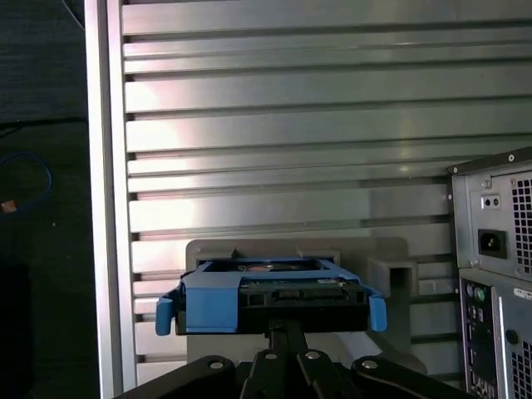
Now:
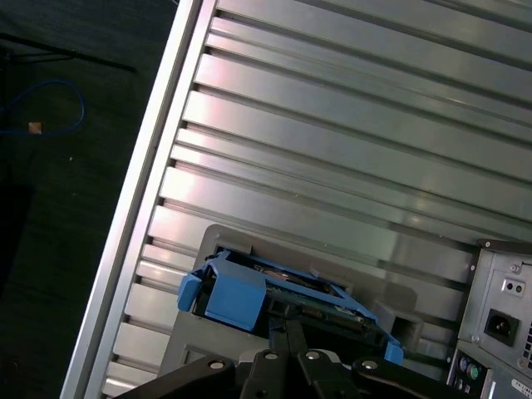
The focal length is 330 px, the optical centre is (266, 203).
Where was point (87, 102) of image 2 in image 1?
[50, 165]
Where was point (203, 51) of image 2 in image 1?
[124, 80]
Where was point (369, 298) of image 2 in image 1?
[362, 259]
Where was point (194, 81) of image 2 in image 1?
[126, 111]
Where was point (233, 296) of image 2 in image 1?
[210, 304]
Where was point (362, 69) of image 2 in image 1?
[283, 45]
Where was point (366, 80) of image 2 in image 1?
[290, 54]
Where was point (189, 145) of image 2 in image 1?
[144, 174]
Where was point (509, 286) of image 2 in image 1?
[487, 202]
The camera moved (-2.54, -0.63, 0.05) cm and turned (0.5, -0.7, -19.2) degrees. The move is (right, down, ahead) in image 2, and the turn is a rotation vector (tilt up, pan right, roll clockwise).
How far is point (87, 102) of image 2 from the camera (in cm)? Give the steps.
Same point in image 1: (50, 165)
Lens distortion: small
With the camera's turn undone = (50, 165) rotated by (-0.5, 0.7, 19.2) degrees = (80, 101)
Disparity in x = 80 - 87 = -7 px, too small to triangulate
Depth by eye ≈ 114.1 cm
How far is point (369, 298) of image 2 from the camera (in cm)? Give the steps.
Same point in image 1: (362, 259)
Lens distortion: small
With the camera's turn undone = (362, 259) rotated by (-0.5, 0.7, 19.2) degrees = (342, 291)
Disparity in x = 342 - 369 = -27 px
Pixels from centre = 342 - 266 = 76 px
Depth = (focal length · move right - pixels from centre · move ahead) / disparity = (330 · (-2.54) - 76 · 0.05) / (-27) = (-838.2 - 3.8) / (-27) = -842 / (-27) = 31.2 cm
